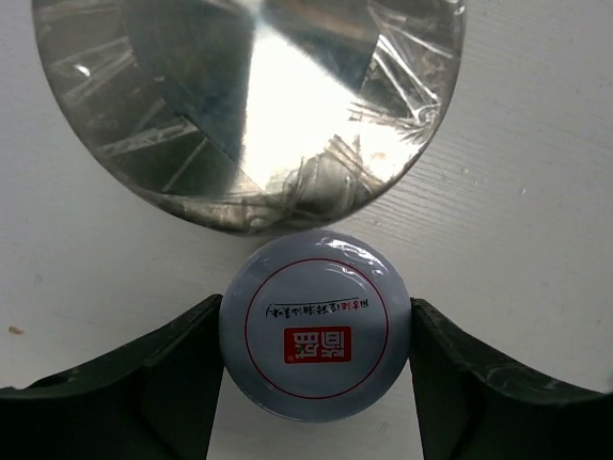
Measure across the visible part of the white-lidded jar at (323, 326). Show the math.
True span ≈ 5.7 cm
Endpoints: (223, 326), (409, 326)
Apparent span = 409 - 223 = 186 px
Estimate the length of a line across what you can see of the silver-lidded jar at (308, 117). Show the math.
True span ≈ 6.1 cm
Endpoints: (66, 117), (443, 117)
Apparent span = 443 - 66 = 377 px
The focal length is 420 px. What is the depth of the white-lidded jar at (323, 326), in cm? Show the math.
Depth = focal length * true span / apparent span = 420 * 5.7 / 186 = 12.9 cm
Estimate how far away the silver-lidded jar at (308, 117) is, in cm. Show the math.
Depth = focal length * true span / apparent span = 420 * 6.1 / 377 = 6.8 cm
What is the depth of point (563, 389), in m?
0.070
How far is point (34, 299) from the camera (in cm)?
21.1
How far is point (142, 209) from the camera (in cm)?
21.2
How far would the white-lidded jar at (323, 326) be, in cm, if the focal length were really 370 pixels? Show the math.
Depth = focal length * true span / apparent span = 370 * 5.7 / 186 = 11.3 cm
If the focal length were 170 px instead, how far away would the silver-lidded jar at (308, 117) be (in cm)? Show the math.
Depth = focal length * true span / apparent span = 170 * 6.1 / 377 = 2.8 cm
